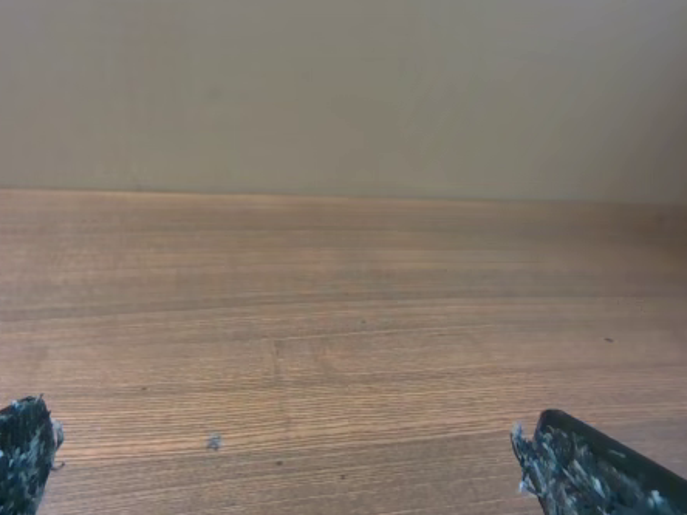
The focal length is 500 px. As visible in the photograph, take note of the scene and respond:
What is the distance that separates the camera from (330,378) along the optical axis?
360mm

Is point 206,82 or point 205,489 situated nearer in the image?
point 205,489

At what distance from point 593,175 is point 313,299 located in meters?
0.511

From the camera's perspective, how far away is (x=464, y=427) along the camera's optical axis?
1.120 feet

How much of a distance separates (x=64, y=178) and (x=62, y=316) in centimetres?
25.5

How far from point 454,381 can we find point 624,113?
0.525 m

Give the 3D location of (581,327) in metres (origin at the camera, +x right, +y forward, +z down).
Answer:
(0.212, 0.471, 0.063)

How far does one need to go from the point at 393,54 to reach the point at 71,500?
0.533 metres

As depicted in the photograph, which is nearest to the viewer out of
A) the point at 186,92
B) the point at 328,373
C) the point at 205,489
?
the point at 205,489

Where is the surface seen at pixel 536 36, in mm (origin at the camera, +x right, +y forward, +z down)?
(230, 619, -267)

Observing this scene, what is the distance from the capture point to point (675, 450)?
356mm

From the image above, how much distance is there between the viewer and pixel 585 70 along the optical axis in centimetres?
65.9

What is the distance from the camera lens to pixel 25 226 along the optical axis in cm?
47.2

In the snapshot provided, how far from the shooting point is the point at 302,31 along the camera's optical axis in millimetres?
546

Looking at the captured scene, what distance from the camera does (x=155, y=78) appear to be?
52.9 centimetres

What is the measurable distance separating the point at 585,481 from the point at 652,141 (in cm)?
79.3

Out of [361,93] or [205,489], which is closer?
[205,489]

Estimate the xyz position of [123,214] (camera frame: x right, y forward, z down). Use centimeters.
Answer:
(-24.0, 52.6, -4.7)

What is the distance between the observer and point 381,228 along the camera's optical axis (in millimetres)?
591

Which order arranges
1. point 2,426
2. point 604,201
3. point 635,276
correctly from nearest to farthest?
point 2,426 < point 635,276 < point 604,201

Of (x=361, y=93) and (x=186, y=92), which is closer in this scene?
(x=186, y=92)

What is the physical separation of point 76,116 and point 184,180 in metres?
0.137

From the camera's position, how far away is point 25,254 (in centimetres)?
43.0
